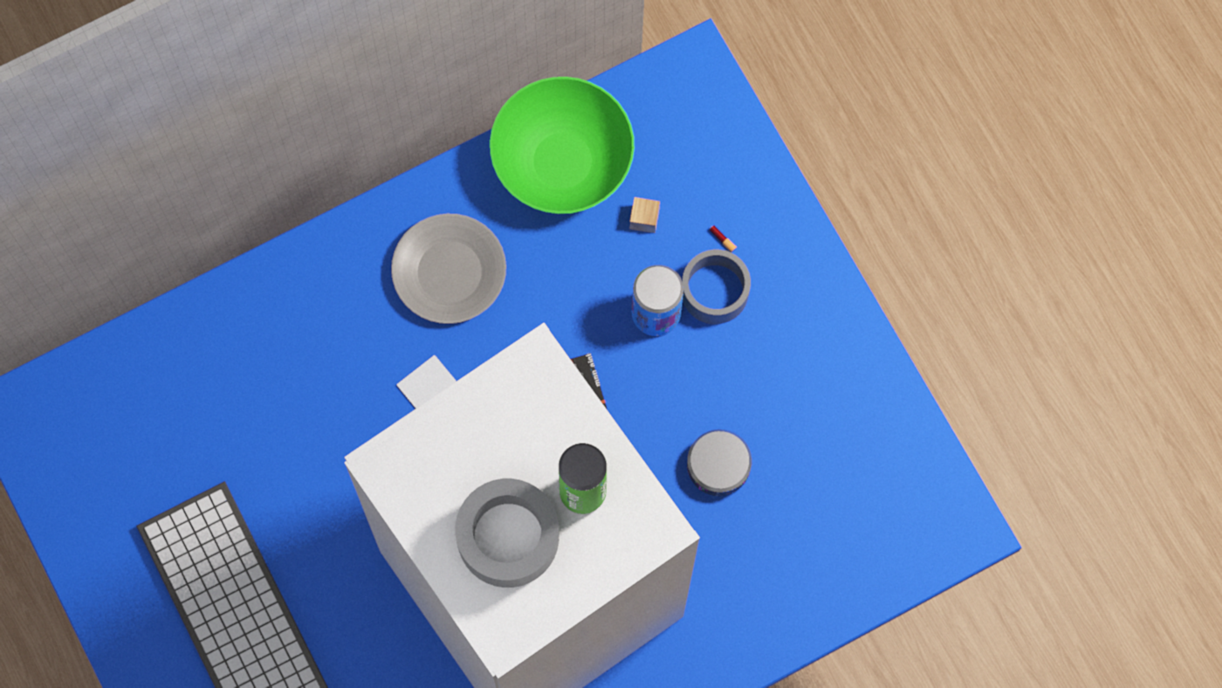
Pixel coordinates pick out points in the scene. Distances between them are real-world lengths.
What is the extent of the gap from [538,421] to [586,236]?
0.67 m

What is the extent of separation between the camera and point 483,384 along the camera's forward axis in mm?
3057

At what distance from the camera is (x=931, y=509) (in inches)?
140.62

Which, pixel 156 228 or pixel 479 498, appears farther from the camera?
pixel 156 228

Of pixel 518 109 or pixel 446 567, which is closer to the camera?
pixel 446 567

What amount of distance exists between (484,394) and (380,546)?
0.50 metres

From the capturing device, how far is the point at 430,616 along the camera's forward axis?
3.40 meters

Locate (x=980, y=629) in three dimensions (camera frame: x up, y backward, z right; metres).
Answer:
(-0.453, -4.262, 0.586)

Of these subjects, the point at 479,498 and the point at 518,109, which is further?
the point at 518,109

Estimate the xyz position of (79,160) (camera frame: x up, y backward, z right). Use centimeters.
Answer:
(24.7, -361.8, -71.4)

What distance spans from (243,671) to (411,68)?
952 millimetres

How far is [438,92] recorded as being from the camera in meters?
4.07

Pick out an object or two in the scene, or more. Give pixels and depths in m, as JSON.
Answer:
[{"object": "battery", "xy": [723, 238], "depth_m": 3.657}, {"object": "can", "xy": [582, 478], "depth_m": 2.893}]

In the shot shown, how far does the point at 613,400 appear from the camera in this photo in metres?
3.61

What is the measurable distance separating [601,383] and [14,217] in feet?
2.75

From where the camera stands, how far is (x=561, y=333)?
363.1 centimetres

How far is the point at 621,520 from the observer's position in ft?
9.90

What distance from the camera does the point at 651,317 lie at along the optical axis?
3541 mm
